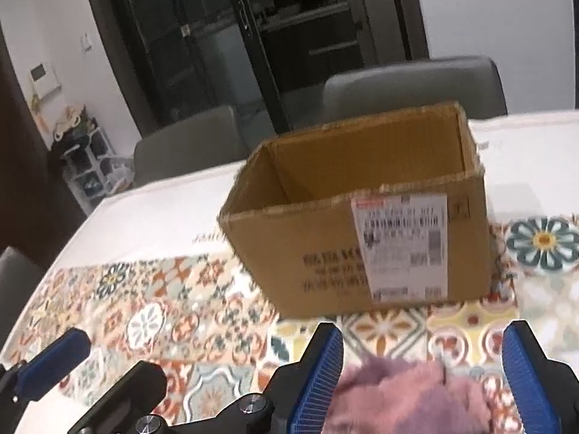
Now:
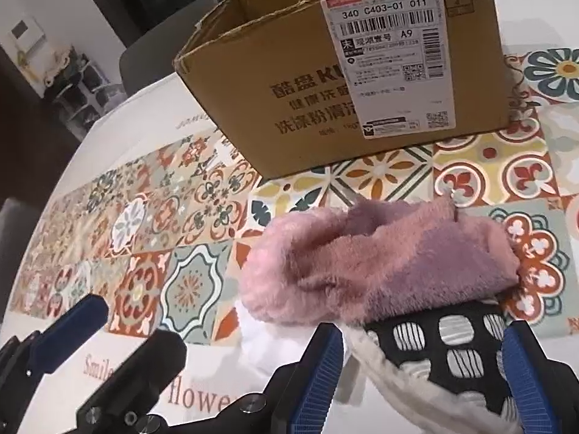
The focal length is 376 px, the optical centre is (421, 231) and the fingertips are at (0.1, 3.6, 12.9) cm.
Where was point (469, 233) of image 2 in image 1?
[454, 392]
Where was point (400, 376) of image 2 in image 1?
out of view
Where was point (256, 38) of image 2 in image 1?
[294, 220]
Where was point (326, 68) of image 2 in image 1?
[349, 250]
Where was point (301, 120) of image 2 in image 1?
[323, 283]
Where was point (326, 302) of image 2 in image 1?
out of view
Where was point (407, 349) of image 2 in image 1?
out of view
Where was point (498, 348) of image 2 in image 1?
out of view
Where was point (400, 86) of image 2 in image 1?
[406, 268]
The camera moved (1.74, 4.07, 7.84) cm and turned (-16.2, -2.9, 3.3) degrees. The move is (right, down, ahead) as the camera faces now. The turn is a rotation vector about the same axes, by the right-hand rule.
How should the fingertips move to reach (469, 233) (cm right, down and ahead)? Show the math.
Same point in image 1: (454, 392)
Lens distortion: too large to triangulate
Depth ~ 20.0 cm
Right of the camera = (x - centre x) * depth / focal length = (469 - 421) * 20.0 / 376 = 2.6 cm
Down from the camera = (y - centre y) * depth / focal length = (233 - 231) * 20.0 / 376 = 0.1 cm
Offset = (right, down, depth) - fingertips = (2.6, 0.1, 20.0) - (0.1, 3.6, 12.9) = (2.5, -3.5, 7.1) cm
Is that point where the fingertips would close? no
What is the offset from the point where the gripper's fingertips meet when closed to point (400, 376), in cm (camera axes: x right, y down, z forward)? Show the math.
Same point in image 1: out of view, so can't triangulate
Depth ~ 16.3 cm
Right of the camera ~ -1.0 cm
Down from the camera ~ 6.6 cm
Offset = (right, down, depth) - fingertips = (-1.0, 6.6, 16.3) - (0.1, 3.6, 12.9) = (-1.1, 3.0, 3.4) cm
Is that point where the fingertips would close? no
